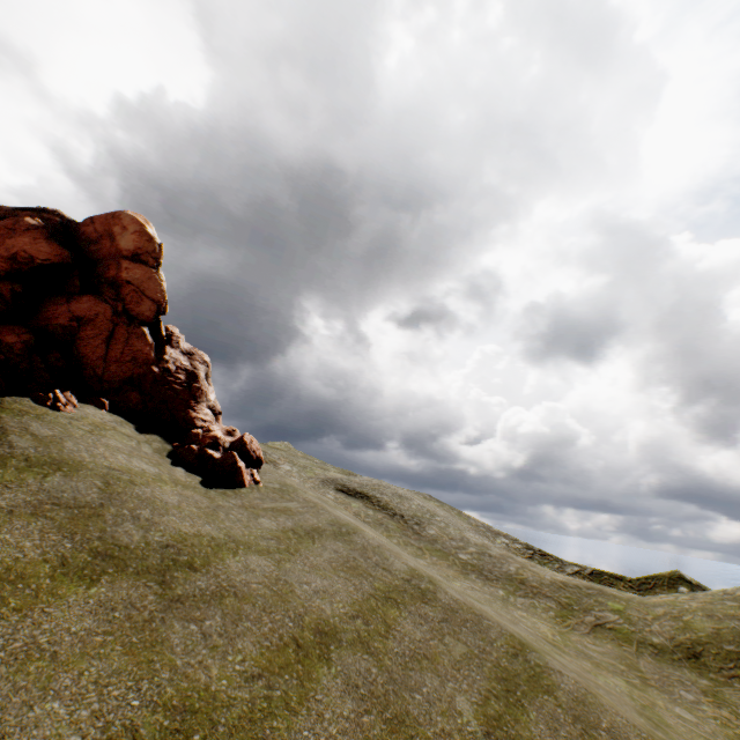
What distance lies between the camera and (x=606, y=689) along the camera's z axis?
11328 mm

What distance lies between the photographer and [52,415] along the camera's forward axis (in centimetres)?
1097

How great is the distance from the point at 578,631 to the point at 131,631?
23.6 metres

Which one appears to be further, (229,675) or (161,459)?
(161,459)

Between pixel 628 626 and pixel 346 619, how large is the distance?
22.3 m

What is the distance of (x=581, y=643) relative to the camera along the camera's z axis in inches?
725

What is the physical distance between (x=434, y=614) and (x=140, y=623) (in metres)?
6.97

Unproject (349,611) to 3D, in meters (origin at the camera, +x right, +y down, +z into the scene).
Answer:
(-0.47, 5.60, 8.60)

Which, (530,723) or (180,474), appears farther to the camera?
(180,474)

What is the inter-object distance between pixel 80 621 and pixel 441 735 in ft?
20.2

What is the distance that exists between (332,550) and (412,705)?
4.86 meters

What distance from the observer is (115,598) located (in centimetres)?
618

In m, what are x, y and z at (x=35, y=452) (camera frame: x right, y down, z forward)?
(-7.80, 1.93, 8.62)

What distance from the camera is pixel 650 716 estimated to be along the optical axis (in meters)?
11.5

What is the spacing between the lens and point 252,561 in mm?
8820

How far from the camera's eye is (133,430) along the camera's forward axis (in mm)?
13492

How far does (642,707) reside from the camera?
1222 cm

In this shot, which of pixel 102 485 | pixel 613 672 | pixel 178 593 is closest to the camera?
pixel 178 593

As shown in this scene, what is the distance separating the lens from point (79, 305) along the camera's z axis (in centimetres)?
1339

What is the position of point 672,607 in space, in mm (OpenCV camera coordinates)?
(18795, 14770, 23000)

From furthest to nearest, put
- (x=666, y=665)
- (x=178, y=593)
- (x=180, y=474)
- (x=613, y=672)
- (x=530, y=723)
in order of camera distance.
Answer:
1. (x=666, y=665)
2. (x=613, y=672)
3. (x=180, y=474)
4. (x=530, y=723)
5. (x=178, y=593)

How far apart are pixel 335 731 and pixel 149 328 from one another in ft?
50.8

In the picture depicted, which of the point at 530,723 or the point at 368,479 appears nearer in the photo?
the point at 530,723
